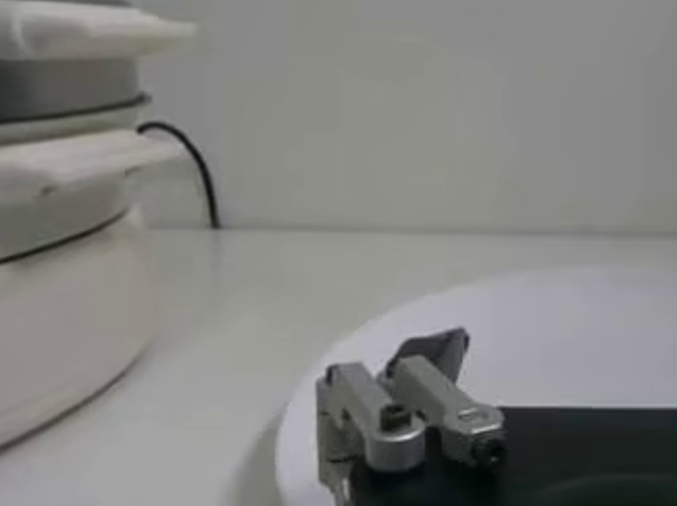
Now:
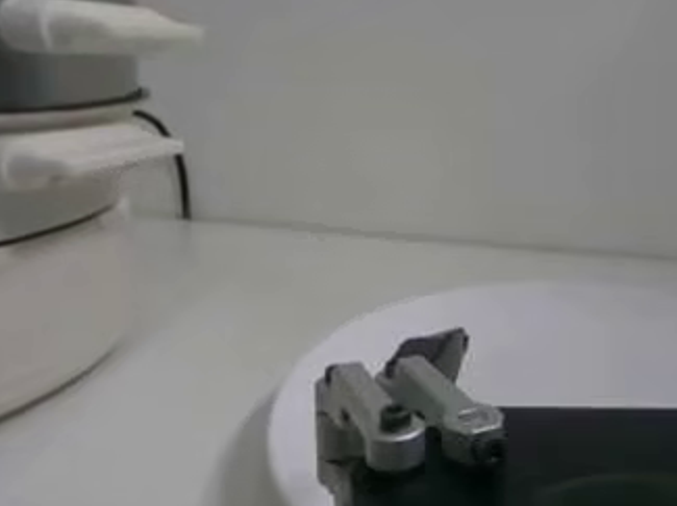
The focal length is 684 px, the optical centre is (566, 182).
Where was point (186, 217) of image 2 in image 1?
[214, 226]
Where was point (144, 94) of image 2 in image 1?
[146, 99]
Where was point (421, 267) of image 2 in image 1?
[450, 261]
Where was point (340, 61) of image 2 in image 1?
[355, 56]
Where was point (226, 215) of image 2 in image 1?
[252, 221]
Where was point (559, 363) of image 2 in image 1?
[593, 352]
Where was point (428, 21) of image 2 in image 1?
[440, 8]
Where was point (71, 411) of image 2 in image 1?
[90, 428]
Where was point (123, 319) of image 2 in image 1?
[143, 331]
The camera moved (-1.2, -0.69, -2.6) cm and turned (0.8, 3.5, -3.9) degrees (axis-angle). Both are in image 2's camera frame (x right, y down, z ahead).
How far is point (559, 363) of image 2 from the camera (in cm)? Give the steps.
Match in image 1: (593, 352)
Lens distortion: small
Corrected for the turn = (593, 352) rotated by (-0.8, -3.5, 3.9) degrees = (539, 362)
Parallax in x = 539 - 559 = -20 px
Pixels from centre = 539 - 566 = -27 px
Depth = (focal length × move right - pixels from centre × move ahead) / parallax = (684 × (-1.2) - (-27) × (-2.6)) / (-20) = (-820.8 - 70.2) / (-20) = -891 / (-20) = 44.5 cm
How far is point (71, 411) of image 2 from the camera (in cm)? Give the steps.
Match in image 1: (90, 428)
Lens distortion: small
Corrected for the turn = (90, 428) rotated by (-0.8, -3.5, 3.9) degrees = (5, 415)
Parallax in x = 5 - 71 = -66 px
Pixels from centre = 5 - 566 = -561 px
Depth = (focal length × move right - pixels from centre × move ahead) / parallax = (684 × (-1.2) - (-561) × (-2.6)) / (-66) = (-820.8 - 1458.6) / (-66) = -2279.4 / (-66) = 34.5 cm
